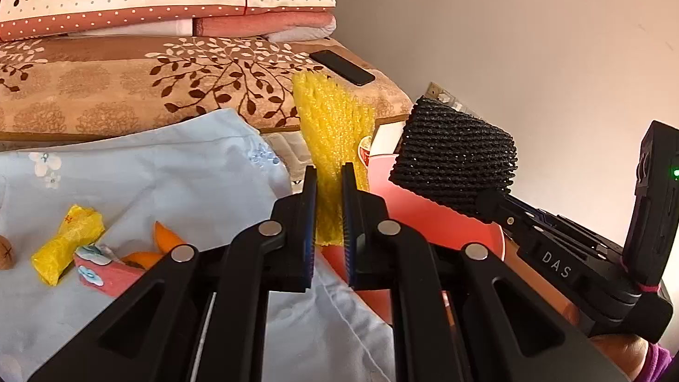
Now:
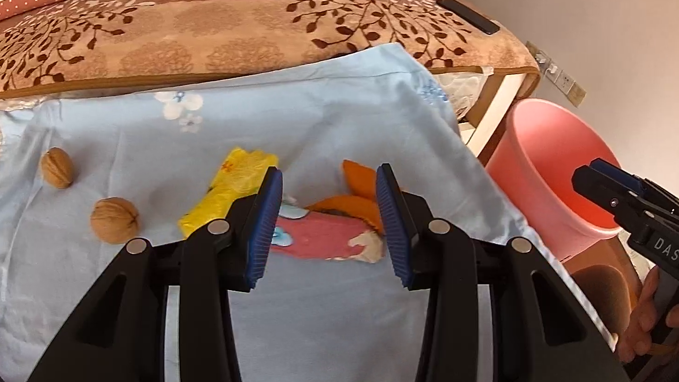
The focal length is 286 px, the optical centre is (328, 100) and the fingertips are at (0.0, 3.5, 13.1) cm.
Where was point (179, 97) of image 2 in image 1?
[45, 158]
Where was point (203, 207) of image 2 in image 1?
[46, 248]
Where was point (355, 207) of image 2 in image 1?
[150, 262]
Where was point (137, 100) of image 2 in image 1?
[17, 158]
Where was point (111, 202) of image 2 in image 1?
out of view
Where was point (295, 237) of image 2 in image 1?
[104, 279]
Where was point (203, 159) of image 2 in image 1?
[58, 211]
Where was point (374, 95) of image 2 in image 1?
[203, 160]
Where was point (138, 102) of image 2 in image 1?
[18, 159]
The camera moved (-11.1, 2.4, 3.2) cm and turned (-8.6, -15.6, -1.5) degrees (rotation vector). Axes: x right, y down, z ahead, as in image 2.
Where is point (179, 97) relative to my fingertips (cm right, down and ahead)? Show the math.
Match in image 1: (45, 158)
Lens distortion: too large to triangulate
Depth ≈ 24.4 cm
Right of the camera ≈ -14.1 cm
Down from the camera ≈ -0.3 cm
From the fingertips = (right, down, depth) - fingertips = (-14.1, -0.3, 24.4) - (0.0, 3.5, 13.1) = (-14.1, -3.8, 11.3) cm
Between the fingers? no
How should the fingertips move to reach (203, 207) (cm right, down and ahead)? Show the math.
Match in image 1: (46, 248)
Lens distortion: too large to triangulate
Depth ≈ 15.8 cm
Right of the camera ≈ -7.8 cm
Down from the camera ≈ 6.7 cm
From the fingertips = (right, down, depth) - fingertips = (-7.8, 6.7, 15.8) - (0.0, 3.5, 13.1) = (-7.8, 3.2, 2.7) cm
Between the fingers? no
